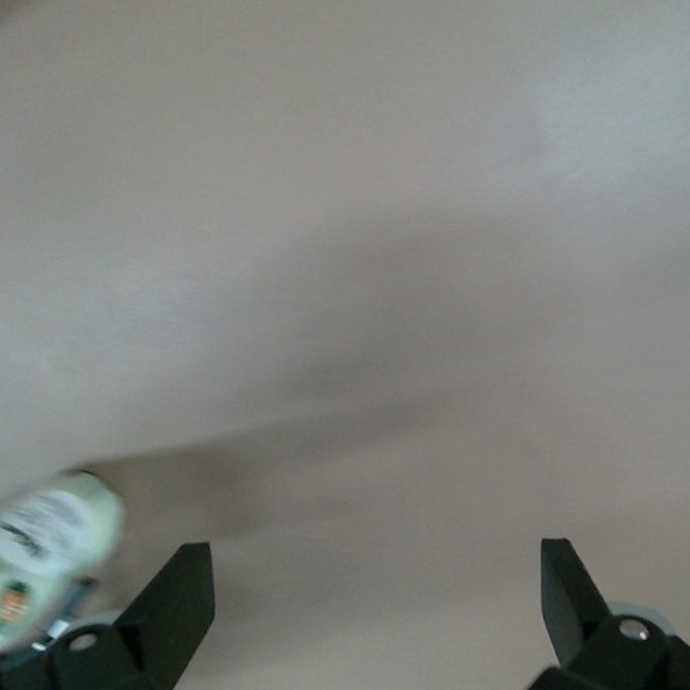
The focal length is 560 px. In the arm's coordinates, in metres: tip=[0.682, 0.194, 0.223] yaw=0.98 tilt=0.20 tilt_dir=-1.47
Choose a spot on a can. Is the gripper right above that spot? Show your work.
Can: pixel (23, 561)
Going straight down, the gripper lands at: (447, 355)
Gap right in the image ≈ -0.258 m
Gap up in the image ≈ -0.116 m
Image right, in the arm's axes = (cos(yaw), sin(yaw)) = (cos(0.98), sin(0.98)) = (0.557, 0.830)
Image up, in the arm's axes = (-sin(yaw), cos(yaw)) = (-0.830, 0.557)
Move = gap right × image right + gap up × image up = -0.258 × (0.557, 0.830) + (-0.116) × (-0.830, 0.557) = (-0.047, -0.279) m
New position = tip + move = (0.682, 0.194) + (-0.047, -0.279) = (0.635, -0.085) m
Length of the move = √((-0.047)² + (-0.279)²) = 0.283 m
Lined up (within 0.02 m)? 0.283 ≥ 0.02, so no
